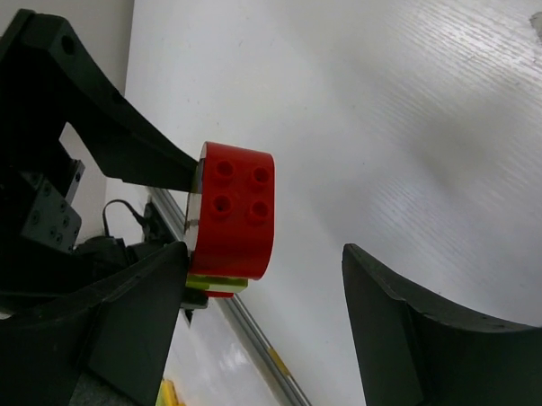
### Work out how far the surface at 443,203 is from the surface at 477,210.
Close to 22 mm.

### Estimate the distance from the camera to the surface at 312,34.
Looks like 303 mm.

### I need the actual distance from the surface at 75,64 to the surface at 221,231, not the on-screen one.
My estimate is 97 mm.

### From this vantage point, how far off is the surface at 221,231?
142 mm.

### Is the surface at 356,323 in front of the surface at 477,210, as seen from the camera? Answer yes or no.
Yes.

